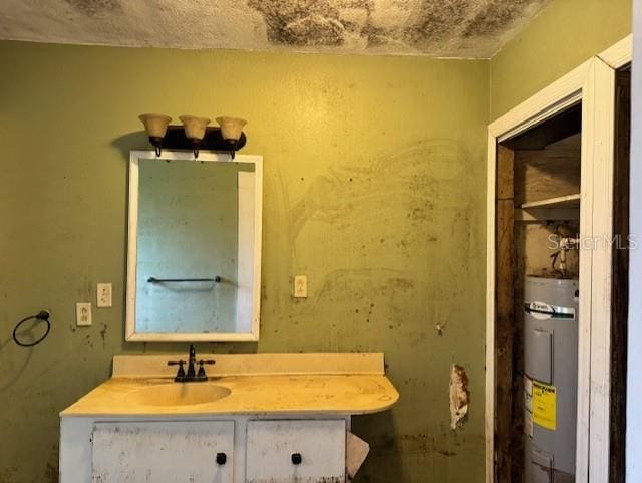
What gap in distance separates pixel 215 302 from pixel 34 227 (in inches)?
35.8

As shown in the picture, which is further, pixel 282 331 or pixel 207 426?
pixel 282 331

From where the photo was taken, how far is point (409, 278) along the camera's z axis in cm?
221

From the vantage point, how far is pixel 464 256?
2.23m

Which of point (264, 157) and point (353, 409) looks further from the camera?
point (264, 157)

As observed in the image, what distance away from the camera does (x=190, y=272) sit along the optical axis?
2.13 meters

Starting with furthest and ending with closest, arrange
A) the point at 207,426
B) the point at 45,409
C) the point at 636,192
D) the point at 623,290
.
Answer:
1. the point at 45,409
2. the point at 207,426
3. the point at 623,290
4. the point at 636,192

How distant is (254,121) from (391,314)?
1.17 metres

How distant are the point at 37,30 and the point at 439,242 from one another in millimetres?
2096

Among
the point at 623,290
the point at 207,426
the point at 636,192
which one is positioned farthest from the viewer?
the point at 207,426

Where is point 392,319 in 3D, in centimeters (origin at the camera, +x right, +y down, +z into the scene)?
(36, 39, 221)

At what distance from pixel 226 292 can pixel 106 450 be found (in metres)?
0.80

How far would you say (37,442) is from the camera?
2057 mm

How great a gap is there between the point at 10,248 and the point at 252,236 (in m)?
1.12

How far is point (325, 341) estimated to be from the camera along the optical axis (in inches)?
85.9

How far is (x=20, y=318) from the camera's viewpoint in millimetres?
2076

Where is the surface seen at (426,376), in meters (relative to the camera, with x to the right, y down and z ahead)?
(0.53, 0.67, 2.21)

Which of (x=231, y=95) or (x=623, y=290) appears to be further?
(x=231, y=95)

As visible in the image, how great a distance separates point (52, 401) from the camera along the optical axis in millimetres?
2078

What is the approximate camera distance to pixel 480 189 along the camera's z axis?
223 cm

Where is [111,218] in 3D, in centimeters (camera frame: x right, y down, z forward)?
(-99, -11, 212)

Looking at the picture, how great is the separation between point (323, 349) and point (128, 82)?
1589 millimetres

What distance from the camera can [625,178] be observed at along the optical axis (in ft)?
4.29
